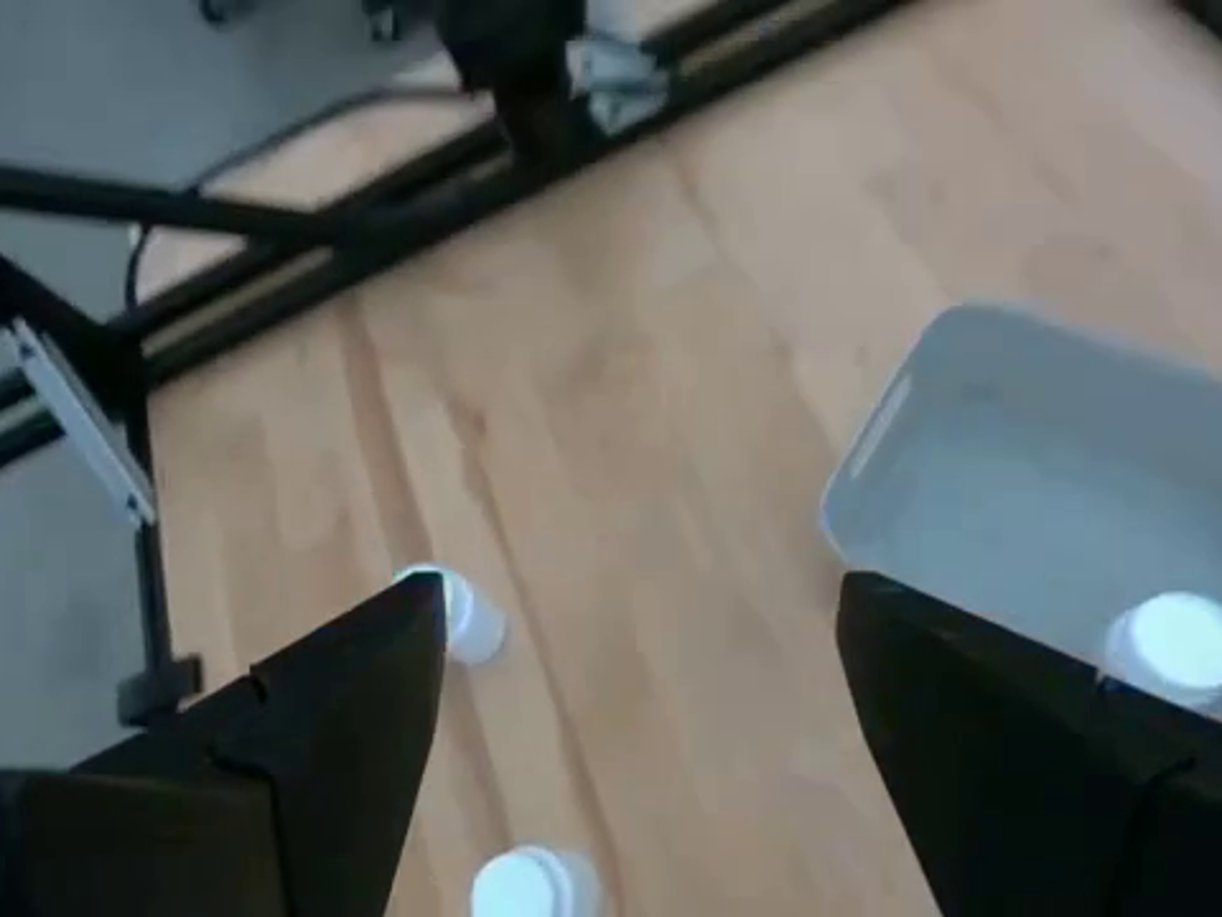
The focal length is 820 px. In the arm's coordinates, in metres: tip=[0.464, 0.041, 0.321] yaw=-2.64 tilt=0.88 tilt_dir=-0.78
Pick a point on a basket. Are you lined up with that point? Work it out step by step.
Basket: at (1065, 485)
Where the gripper would land, going straight down: (808, 802)
Gap right in the image ≈ 0.143 m
Gap up in the image ≈ 0.142 m
Image right, in the arm's axes = (cos(yaw), sin(yaw)) = (cos(-2.64), sin(-2.64)) = (-0.877, -0.481)
Image up, in the arm's axes = (-sin(yaw), cos(yaw)) = (0.481, -0.877)
Move = gap right × image right + gap up × image up = 0.143 × (-0.877, -0.481) + 0.142 × (0.481, -0.877) = (-0.057, -0.193) m
Goal = tip + move = (0.464, 0.041) + (-0.057, -0.193) = (0.407, -0.152) m
Length of the move = √((-0.057)² + (-0.193)²) = 0.201 m
Lined up (within 0.02 m)? 0.201 ≥ 0.02, so no
